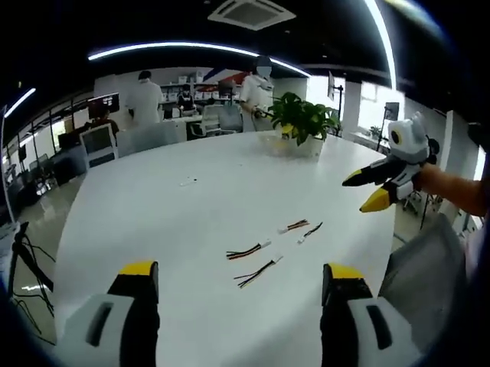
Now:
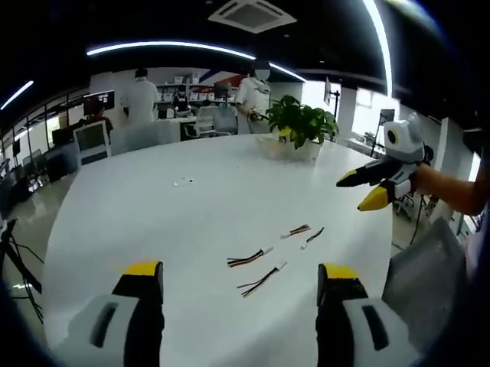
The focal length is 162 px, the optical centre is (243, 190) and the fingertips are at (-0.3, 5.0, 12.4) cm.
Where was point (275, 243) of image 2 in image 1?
[273, 238]
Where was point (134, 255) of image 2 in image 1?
[138, 253]
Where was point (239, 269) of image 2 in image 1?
[236, 261]
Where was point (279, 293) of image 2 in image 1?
[274, 285]
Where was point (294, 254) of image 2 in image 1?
[291, 249]
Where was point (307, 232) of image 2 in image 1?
[305, 227]
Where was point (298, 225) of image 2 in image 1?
[296, 220]
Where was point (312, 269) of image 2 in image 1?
[310, 264]
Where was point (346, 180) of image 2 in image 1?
[351, 180]
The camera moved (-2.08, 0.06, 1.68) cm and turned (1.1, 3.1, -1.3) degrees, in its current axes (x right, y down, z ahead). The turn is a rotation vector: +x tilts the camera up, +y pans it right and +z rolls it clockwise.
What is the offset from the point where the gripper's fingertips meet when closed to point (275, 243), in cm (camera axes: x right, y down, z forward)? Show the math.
In image 1: (273, 238)
Lens distortion: small
Corrected for the turn = (273, 238) rotated by (-1.1, -3.1, 1.3) degrees = (263, 242)
Shift in x = 263 - 275 = -12 px
Pixels from centre = 263 - 243 = 20 px
Depth = (focal length * move right - pixels from centre * move ahead) / shift = (162 * (-2.08) - 20 * 1.68) / (-12) = (-336.96 - 33.6) / (-12) = -370.56 / (-12) = 30.9 cm
Right of the camera ≈ 6.5 cm
Down from the camera ≈ 10.7 cm
Offset = (right, down, depth) - fingertips = (6.5, 10.7, 30.9) - (-0.3, 5.0, 12.4) = (6.8, 5.7, 18.5) cm
Between the fingers? no
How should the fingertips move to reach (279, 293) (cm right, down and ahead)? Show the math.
In image 1: (274, 285)
Lens distortion: too large to triangulate
Depth by eye ≈ 20.8 cm
Right of the camera ≈ 5.5 cm
Down from the camera ≈ 15.7 cm
Offset = (right, down, depth) - fingertips = (5.5, 15.7, 20.8) - (-0.3, 5.0, 12.4) = (5.8, 10.7, 8.4) cm
Between the fingers? no
